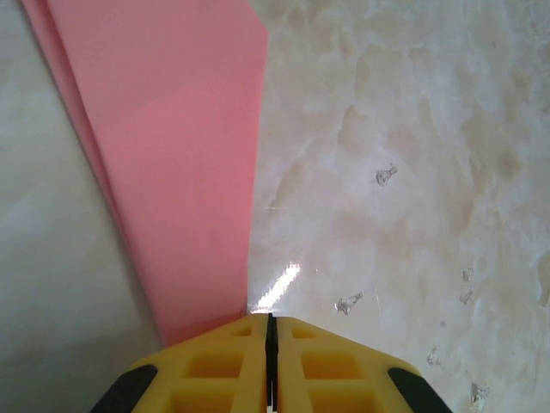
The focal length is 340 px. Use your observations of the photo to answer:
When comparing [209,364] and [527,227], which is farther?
[527,227]

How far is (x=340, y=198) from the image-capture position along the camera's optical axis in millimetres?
122

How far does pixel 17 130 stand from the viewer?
0.233 feet

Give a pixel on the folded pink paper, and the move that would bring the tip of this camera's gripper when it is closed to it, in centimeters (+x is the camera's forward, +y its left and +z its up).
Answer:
(180, 172), offset (-0.7, 2.4, 4.4)

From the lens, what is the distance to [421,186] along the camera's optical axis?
150mm

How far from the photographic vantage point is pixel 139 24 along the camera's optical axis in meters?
0.085

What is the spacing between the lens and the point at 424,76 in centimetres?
16.2

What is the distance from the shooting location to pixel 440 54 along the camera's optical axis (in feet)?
0.568

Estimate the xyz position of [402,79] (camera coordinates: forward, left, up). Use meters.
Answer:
(0.152, -0.060, 0.059)

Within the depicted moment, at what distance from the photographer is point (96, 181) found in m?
0.078

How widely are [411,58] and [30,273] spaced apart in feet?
0.553

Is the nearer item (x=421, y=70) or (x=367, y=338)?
(x=367, y=338)

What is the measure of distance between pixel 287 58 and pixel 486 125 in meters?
0.143

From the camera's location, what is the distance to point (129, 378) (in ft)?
0.197

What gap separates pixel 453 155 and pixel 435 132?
0.017 meters

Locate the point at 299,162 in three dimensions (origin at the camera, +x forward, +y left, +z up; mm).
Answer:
(113, -10, 16)

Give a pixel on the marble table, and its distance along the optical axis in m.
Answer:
[386, 128], 0.141 m
